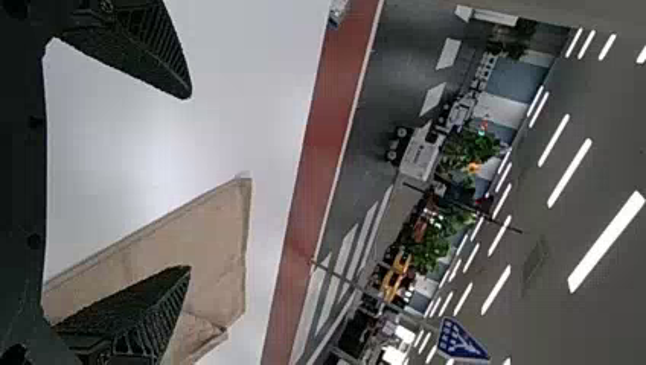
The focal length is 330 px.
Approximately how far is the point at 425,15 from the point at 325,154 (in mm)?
2521

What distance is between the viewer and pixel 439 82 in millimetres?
6839

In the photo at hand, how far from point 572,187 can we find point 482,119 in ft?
25.95

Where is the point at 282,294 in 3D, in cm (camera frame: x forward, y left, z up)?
(337.0, 41.4, -116.0)

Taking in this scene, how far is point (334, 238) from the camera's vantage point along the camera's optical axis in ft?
13.89

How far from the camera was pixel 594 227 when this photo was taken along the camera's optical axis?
380.0 cm

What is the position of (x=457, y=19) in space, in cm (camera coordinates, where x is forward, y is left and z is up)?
(588.8, -242.3, 292.4)

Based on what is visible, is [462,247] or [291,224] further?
[462,247]

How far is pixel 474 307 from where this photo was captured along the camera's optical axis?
7042 millimetres

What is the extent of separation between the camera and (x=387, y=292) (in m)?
8.08

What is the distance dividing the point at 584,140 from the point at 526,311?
298.2 cm

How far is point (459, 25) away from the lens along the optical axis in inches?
249.55

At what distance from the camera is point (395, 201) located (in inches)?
288.98

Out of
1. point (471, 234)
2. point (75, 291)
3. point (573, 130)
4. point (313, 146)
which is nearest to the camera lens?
point (75, 291)

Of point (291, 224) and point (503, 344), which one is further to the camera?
point (503, 344)

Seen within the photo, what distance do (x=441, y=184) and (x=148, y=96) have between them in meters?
8.88

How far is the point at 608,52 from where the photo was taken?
609.9 cm

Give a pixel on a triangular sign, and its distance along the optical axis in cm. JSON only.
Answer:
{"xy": [460, 341], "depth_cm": 301.6}
